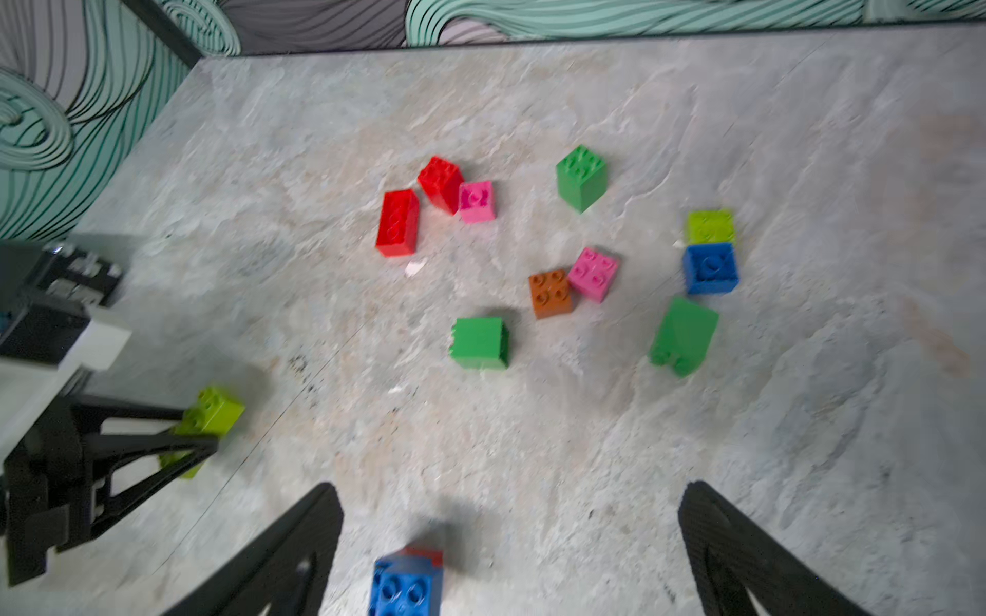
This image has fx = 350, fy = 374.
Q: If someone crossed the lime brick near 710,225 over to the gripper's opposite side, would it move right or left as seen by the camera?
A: left
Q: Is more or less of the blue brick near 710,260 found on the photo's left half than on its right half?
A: less
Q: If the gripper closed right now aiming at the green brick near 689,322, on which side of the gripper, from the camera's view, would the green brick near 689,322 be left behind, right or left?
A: right
